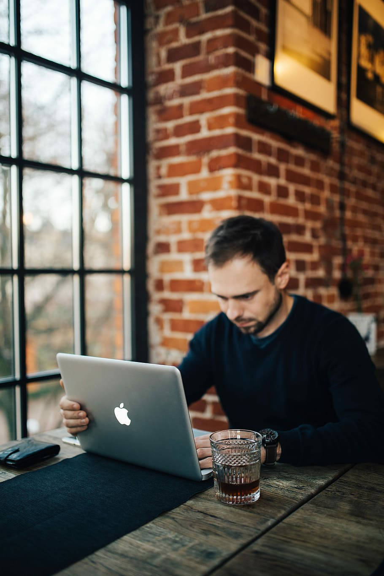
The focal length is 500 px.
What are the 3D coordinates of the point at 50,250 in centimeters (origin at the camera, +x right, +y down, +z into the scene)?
(-51, -14, 180)

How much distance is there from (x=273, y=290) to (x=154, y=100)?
1.06m

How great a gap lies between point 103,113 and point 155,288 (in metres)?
0.73

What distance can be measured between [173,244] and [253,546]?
4.55 ft

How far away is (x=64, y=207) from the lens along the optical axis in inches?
72.9

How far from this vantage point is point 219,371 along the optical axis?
167cm

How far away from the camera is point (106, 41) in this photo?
6.48ft

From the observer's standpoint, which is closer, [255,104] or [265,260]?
[265,260]

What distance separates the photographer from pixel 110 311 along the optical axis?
6.66 ft

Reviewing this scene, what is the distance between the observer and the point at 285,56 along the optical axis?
82.2 inches

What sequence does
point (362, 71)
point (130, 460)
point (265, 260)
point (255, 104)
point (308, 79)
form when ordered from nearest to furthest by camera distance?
point (130, 460)
point (265, 260)
point (255, 104)
point (308, 79)
point (362, 71)

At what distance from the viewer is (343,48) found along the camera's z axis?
107 inches

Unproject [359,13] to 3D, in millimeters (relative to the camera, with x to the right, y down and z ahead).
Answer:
(921, -1506, 2748)

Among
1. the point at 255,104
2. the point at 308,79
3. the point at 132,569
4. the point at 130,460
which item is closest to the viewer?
the point at 132,569

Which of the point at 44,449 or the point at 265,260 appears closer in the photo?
the point at 44,449

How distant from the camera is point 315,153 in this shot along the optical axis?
237 centimetres

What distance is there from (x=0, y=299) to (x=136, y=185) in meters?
0.75

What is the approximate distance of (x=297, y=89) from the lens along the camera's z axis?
7.16 feet

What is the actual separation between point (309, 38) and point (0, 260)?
5.51 ft

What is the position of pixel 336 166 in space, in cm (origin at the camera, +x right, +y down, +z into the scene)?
(74, -62, 256)

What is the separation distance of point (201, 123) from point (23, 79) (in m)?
0.66

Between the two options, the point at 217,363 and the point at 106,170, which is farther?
the point at 106,170

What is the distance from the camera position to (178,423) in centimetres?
101
